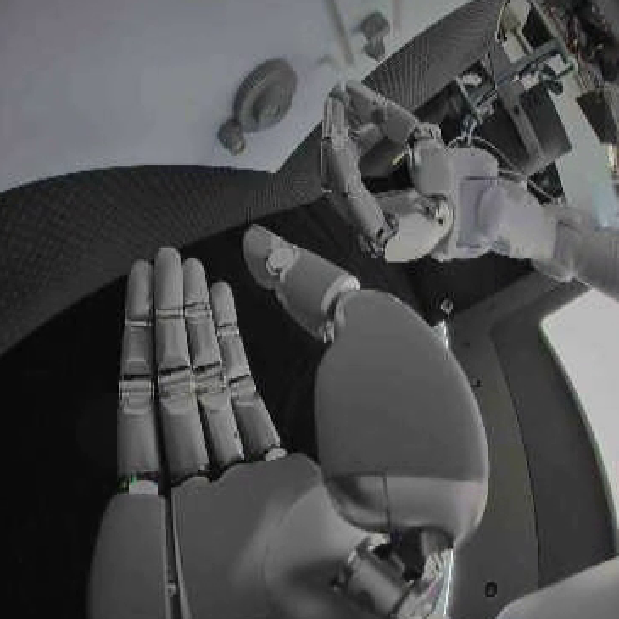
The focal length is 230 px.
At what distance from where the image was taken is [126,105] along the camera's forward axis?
0.082m

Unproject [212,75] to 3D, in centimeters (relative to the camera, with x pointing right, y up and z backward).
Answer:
(-6.0, 12.6, -11.2)

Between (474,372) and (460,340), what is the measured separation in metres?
0.462

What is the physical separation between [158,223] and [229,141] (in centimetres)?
10.8

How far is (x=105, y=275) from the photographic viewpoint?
17.9cm

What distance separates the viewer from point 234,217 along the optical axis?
36.4 cm

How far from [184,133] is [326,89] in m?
0.168

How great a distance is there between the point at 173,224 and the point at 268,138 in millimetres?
136

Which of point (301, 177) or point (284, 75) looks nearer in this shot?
point (284, 75)

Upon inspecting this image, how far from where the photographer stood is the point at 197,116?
0.433ft

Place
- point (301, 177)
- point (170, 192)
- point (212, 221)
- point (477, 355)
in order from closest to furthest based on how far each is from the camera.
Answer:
point (170, 192)
point (212, 221)
point (301, 177)
point (477, 355)

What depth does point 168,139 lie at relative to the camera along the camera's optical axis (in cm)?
12.9

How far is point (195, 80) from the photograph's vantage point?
10.6 cm

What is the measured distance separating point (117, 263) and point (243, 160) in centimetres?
16.7

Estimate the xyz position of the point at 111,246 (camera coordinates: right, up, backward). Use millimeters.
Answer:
(-184, 51, -159)

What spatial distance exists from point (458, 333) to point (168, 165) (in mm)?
3118

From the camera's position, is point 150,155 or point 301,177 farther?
point 301,177

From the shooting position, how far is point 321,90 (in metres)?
0.215

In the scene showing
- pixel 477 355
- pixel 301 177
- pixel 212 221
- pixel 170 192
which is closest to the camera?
pixel 170 192

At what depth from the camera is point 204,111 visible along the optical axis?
0.133 meters

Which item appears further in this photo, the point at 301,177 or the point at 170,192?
the point at 301,177

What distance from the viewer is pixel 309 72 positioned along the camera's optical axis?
0.174 meters

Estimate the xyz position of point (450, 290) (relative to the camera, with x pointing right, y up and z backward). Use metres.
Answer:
(1.791, 0.205, -2.608)
